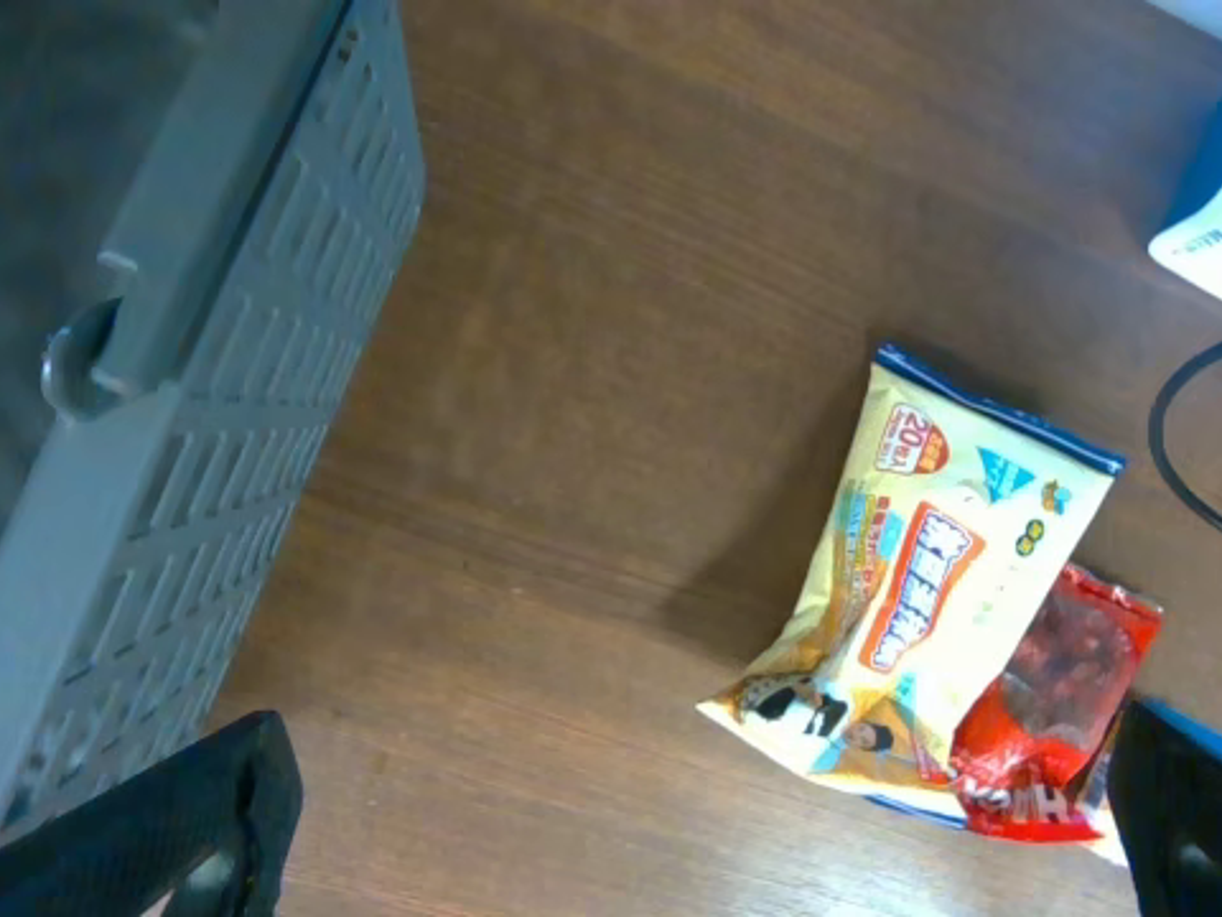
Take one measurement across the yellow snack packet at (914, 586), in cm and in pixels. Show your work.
True span ≈ 20.7 cm
Edge pixels: (819, 782), (1003, 406)
Span in pixels = √((1003 − 819)² + (782 − 406)²) = 419 px
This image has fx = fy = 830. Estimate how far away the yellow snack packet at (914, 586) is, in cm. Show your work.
Depth = focal length × true span / span in pixels = 830 × 20.7 / 419 = 41.0 cm
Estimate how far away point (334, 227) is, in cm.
25.3
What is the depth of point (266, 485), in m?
0.29
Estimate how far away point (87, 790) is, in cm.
23.2
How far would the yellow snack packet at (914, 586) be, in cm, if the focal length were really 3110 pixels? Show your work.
Depth = focal length × true span / span in pixels = 3110 × 20.7 / 419 = 153.6 cm
